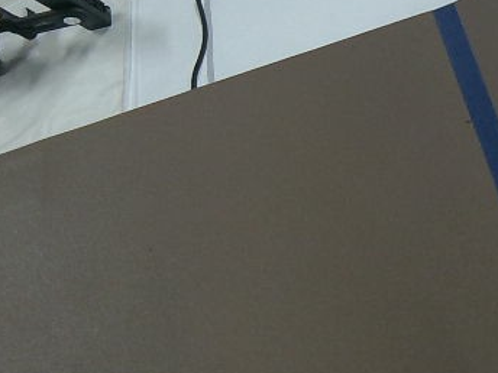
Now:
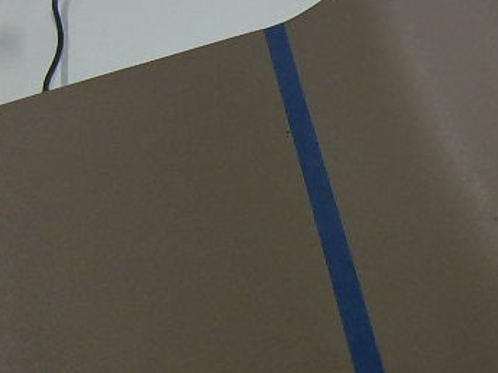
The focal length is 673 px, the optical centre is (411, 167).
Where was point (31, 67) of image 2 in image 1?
[178, 62]
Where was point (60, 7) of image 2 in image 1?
[203, 1]
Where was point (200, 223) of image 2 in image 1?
[382, 222]
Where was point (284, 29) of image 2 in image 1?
[455, 10]
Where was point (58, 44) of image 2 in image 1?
[203, 38]
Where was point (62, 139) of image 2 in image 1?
[232, 133]
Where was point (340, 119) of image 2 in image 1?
out of view
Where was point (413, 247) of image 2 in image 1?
out of view
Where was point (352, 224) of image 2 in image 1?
out of view
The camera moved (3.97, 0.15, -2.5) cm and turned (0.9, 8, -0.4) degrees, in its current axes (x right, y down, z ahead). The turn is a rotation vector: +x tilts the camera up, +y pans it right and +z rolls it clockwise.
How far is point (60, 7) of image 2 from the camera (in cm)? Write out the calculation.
Same point in image 1: (203, 1)
Lens distortion: small
Without the rotation = (203, 1) rotated by (-0.9, -8, 0.4) degrees = (97, 1)
Parallax in x = 97 − 60 = 37 px
Pixels from centre = 97 − 411 = -314 px
Depth = (focal length × move right − pixels from centre × move ahead) ÷ parallax = (673 × 3.97 − (-314) × (-2.5)) ÷ 37 = (2671.81 − 785) ÷ 37 = 1886.81 ÷ 37 = 51.0 cm
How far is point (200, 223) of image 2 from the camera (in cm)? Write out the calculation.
Same point in image 1: (382, 222)
Lens distortion: small
Without the rotation = (382, 222) rotated by (-0.9, -8, 0.4) degrees = (286, 233)
Parallax in x = 286 − 200 = 86 px
Pixels from centre = 286 − 411 = -125 px
Depth = (focal length × move right − pixels from centre × move ahead) ÷ parallax = (673 × 3.97 − (-125) × (-2.5)) ÷ 86 = (2671.81 − 312.5) ÷ 86 = 2359.31 ÷ 86 = 27.4 cm
